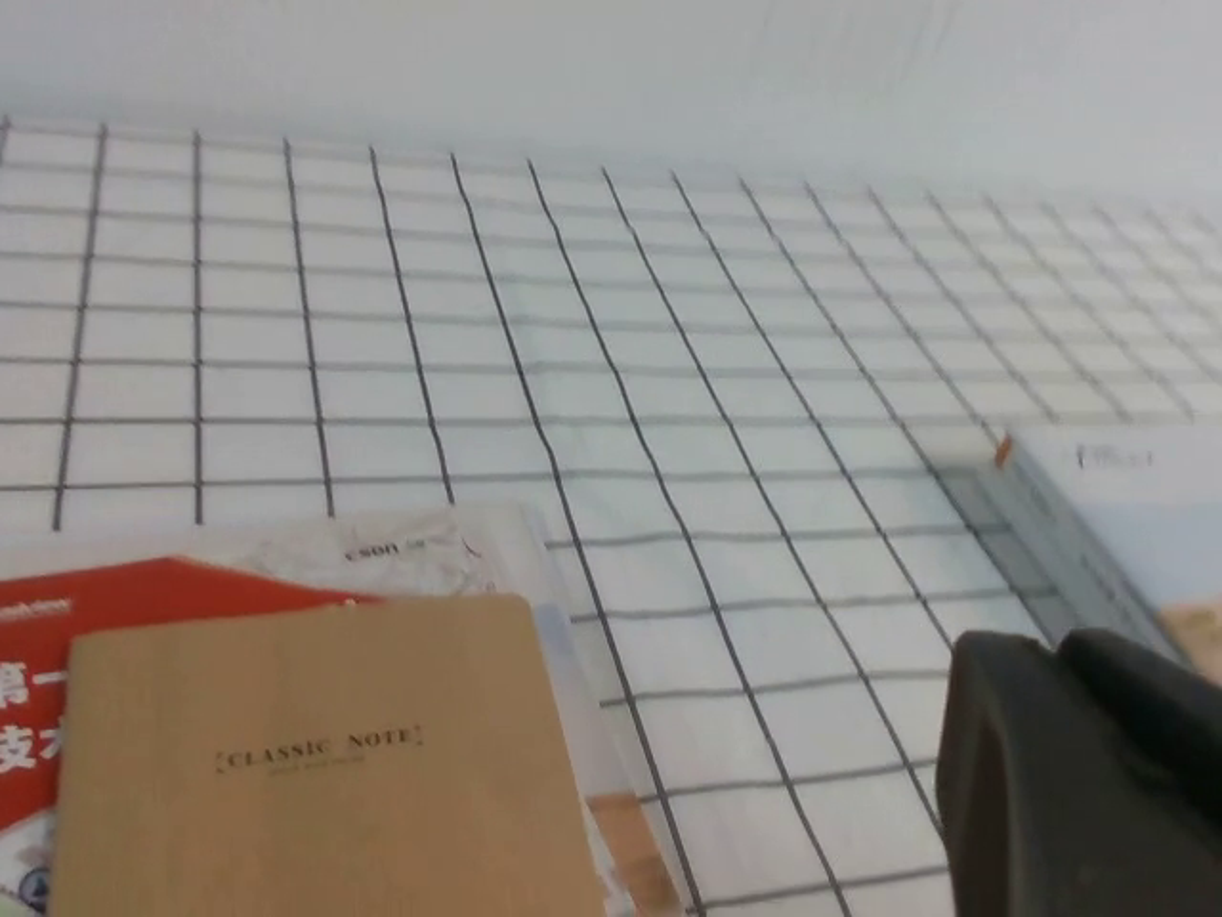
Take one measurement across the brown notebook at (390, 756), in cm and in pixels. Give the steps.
Physical size: about 14.0 cm
Edge pixels: (65, 756), (566, 756)
Size in pixels = 566 - 65 = 501 px
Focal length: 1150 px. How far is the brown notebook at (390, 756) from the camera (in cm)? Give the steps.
Distance = focal length * physical size / size in pixels = 1150 * 14.0 / 501 = 32.1 cm
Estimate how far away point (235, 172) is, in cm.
62.8
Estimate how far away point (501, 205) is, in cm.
66.4
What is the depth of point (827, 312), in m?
0.650
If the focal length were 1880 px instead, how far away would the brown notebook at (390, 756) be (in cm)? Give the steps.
Distance = focal length * physical size / size in pixels = 1880 * 14.0 / 501 = 52.5 cm
